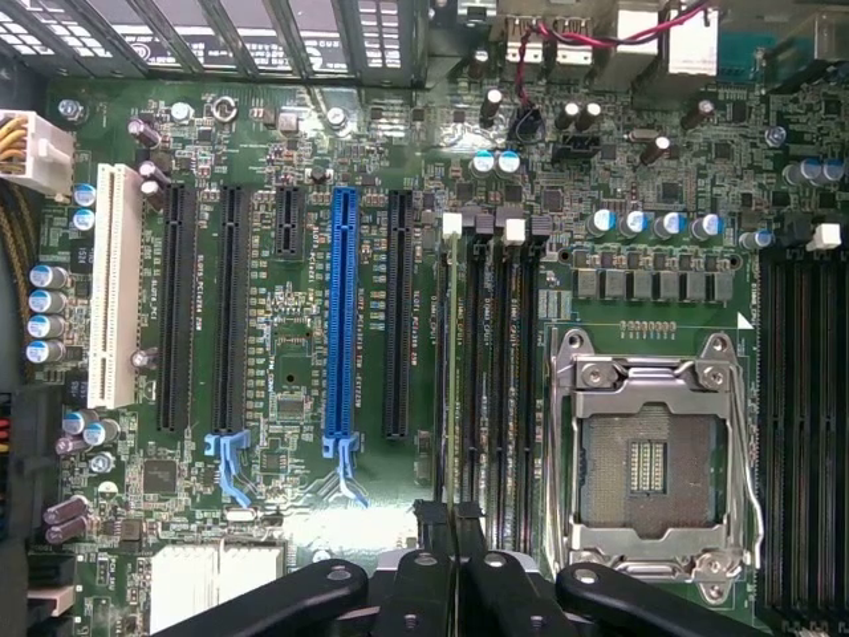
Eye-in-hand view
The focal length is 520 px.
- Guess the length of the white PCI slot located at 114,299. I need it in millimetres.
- 85 mm
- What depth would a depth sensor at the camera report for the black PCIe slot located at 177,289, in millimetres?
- 190 mm
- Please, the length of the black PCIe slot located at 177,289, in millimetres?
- 88 mm
